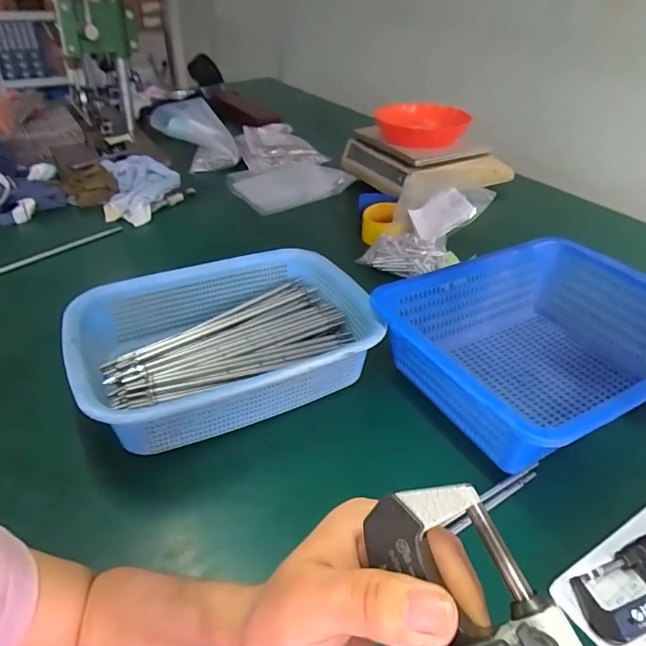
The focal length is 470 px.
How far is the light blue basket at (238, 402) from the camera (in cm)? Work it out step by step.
Edges: (69, 386), (370, 305)
Real size ~ 37.9 cm
Apparent size = sqrt((370 - 69)**2 + (386 - 305)**2) = 312 px
Depth = focal length * real size / apparent size = 470 * 37.9 / 312 = 57.1 cm
